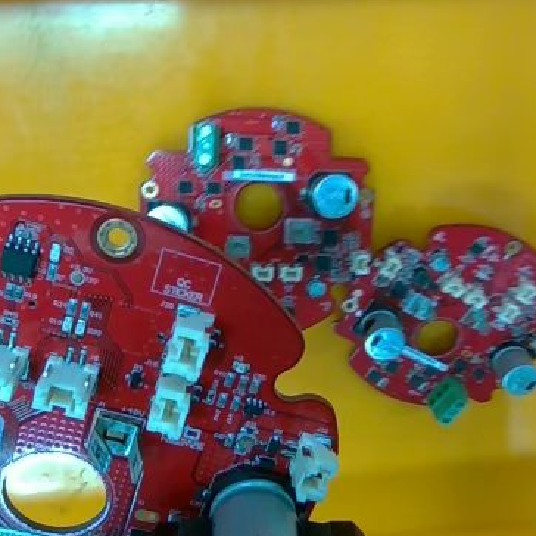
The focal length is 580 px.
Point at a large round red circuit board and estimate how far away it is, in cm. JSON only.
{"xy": [323, 227], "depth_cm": 22.8}
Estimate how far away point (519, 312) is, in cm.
24.3
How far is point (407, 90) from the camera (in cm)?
22.3
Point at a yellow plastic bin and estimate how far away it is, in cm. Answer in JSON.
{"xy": [474, 27], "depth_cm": 21.6}
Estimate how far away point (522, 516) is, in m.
0.300
